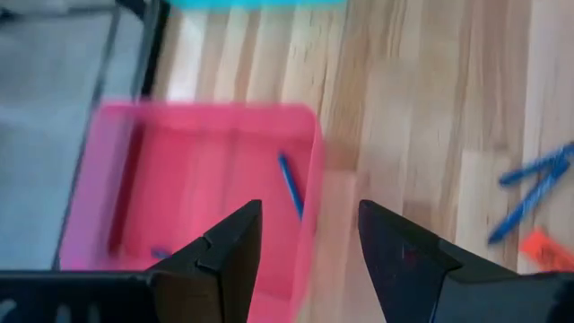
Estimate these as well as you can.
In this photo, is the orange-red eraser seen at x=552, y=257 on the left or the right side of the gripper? right
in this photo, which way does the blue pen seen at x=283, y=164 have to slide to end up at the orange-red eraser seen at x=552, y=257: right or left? right
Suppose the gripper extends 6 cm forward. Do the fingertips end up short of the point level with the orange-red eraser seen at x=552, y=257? yes
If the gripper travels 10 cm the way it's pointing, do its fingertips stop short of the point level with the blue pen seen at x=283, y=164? yes
